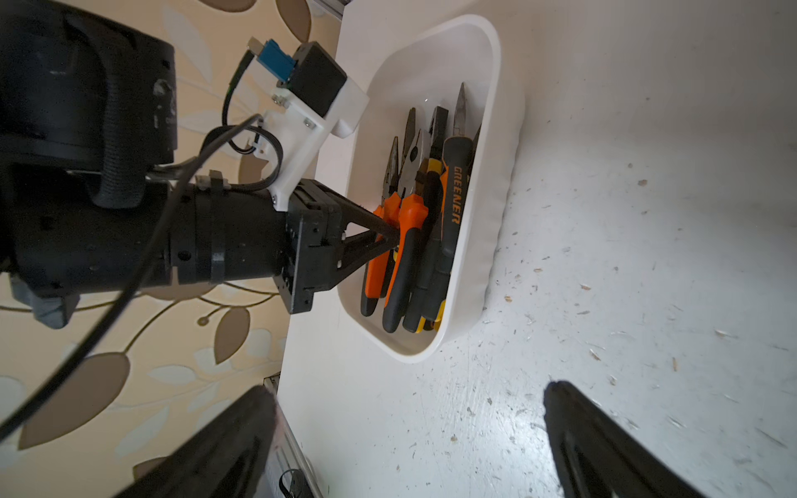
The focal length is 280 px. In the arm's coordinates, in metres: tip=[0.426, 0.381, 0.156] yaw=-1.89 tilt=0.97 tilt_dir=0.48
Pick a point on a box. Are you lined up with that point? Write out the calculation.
Box: pixel (504, 172)
Spot straight below the gripper: (556, 347)
Offset right in the image: about -0.021 m
Offset up in the image: about 0.116 m
Image right, in the arm's axes = (cos(yaw), sin(yaw)) = (cos(-1.89), sin(-1.89)) = (-0.314, -0.949)
Image up, in the arm's axes = (-sin(yaw), cos(yaw)) = (0.949, -0.314)
Move = offset right * image right + offset up * image up = -0.021 * (-0.314, -0.949) + 0.116 * (0.949, -0.314) = (0.117, -0.016) m
Target = tip + move = (0.426, 0.381) + (0.117, -0.016) = (0.543, 0.365) m
Length of the move = sqrt(0.117^2 + (-0.016)^2) = 0.118 m
Lined up (within 0.02 m)? 0.118 >= 0.02, so no
